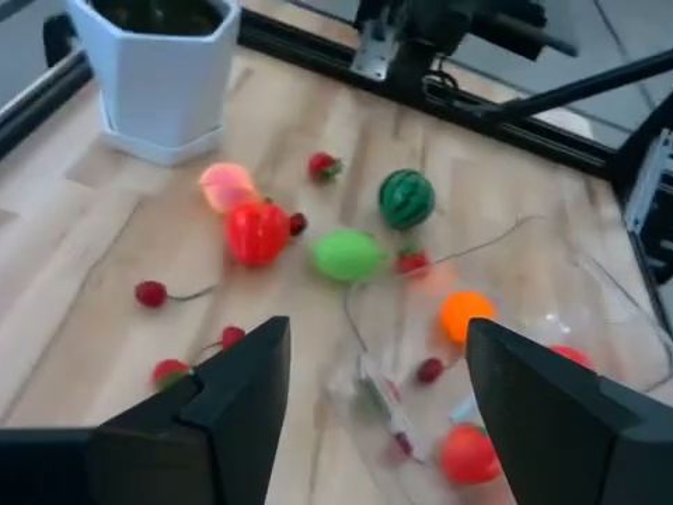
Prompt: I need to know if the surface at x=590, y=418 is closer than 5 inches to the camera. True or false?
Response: True

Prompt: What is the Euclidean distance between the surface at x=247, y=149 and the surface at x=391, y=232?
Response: It's about 19.1 centimeters.

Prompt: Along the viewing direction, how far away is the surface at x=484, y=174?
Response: Estimated at 63.0 centimeters.

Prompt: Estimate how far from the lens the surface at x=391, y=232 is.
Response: Depth: 50.7 centimeters.

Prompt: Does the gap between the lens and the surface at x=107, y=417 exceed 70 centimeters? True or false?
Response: False

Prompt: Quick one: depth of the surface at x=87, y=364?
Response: 33.2 centimeters, roughly.

